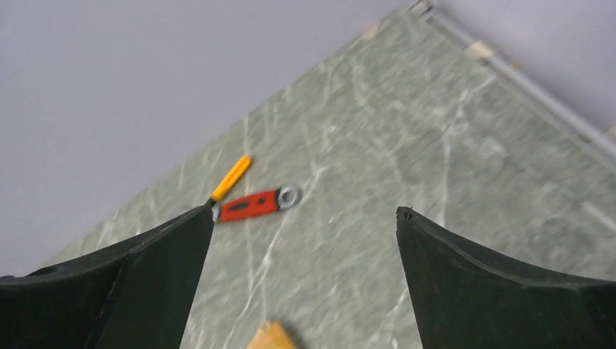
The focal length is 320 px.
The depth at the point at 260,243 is 436mm.
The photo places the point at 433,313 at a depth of 103mm.
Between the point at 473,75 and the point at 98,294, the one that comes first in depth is the point at 98,294.
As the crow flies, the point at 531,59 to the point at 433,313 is 388mm.
